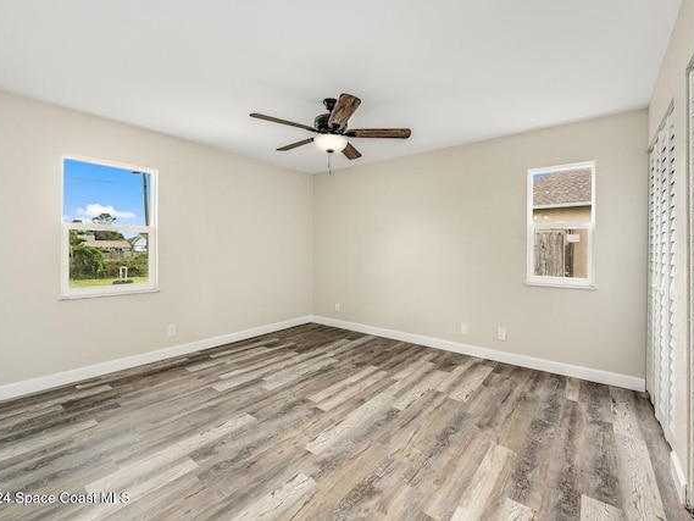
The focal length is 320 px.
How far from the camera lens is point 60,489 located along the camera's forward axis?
1.81m

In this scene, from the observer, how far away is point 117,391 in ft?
9.89

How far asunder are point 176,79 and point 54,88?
3.59 feet

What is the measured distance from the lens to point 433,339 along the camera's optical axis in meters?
4.25

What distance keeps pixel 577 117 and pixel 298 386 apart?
380 cm

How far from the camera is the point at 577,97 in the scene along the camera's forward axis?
270 centimetres

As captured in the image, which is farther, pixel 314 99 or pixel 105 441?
pixel 314 99

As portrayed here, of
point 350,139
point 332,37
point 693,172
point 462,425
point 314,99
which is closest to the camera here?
point 693,172

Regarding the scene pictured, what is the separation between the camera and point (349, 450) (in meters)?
2.11

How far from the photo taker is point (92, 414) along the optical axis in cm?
261

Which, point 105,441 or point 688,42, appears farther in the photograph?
point 105,441

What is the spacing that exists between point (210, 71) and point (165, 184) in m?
1.83

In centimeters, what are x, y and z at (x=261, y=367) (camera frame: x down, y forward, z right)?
(119, 357, -94)

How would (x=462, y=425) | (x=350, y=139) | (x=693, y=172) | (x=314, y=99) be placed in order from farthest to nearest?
(x=350, y=139)
(x=314, y=99)
(x=462, y=425)
(x=693, y=172)

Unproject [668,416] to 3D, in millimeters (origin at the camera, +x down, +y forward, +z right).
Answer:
(1041, 2079, 2154)

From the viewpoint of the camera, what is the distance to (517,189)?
355cm

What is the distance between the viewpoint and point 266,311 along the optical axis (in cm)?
500

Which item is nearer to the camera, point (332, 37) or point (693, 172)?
point (693, 172)

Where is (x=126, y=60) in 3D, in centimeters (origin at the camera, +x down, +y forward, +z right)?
(-143, 233, -157)

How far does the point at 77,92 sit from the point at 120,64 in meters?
0.77

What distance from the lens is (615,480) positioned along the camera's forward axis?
180cm

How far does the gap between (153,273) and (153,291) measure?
20 centimetres

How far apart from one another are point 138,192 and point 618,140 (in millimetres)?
5019
